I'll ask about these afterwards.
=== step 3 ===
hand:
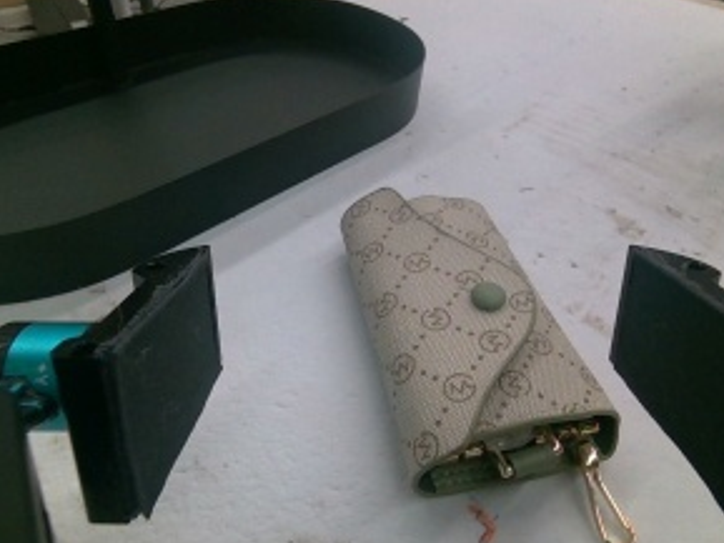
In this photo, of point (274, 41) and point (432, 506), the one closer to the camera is point (432, 506).
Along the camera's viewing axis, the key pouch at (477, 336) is 15.1 cm out.
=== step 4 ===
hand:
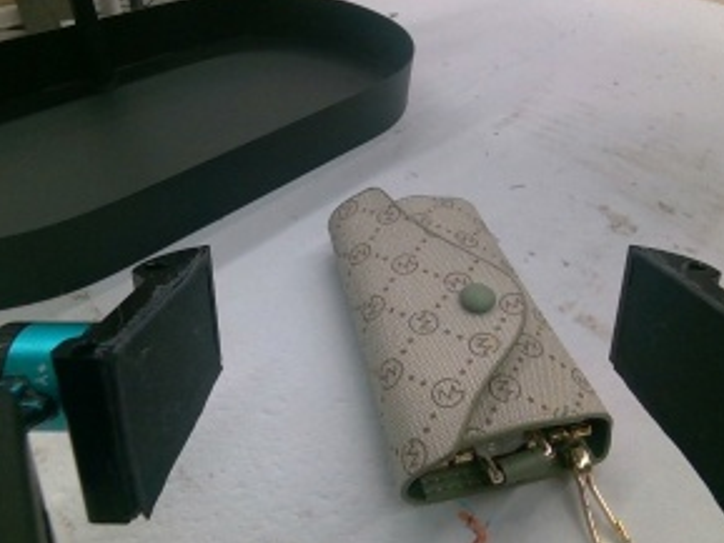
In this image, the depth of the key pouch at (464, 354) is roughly 14.4 cm.
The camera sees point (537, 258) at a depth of 22.0 cm.
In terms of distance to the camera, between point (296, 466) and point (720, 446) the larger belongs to point (296, 466).
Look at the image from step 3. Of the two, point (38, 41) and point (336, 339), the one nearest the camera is point (336, 339).
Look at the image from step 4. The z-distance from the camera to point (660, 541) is 13.9 cm.
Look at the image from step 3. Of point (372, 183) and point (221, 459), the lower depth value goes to point (221, 459).
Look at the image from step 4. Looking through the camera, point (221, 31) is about 34.6 cm away.
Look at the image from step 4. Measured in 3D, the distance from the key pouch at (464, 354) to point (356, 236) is 6.2 cm.
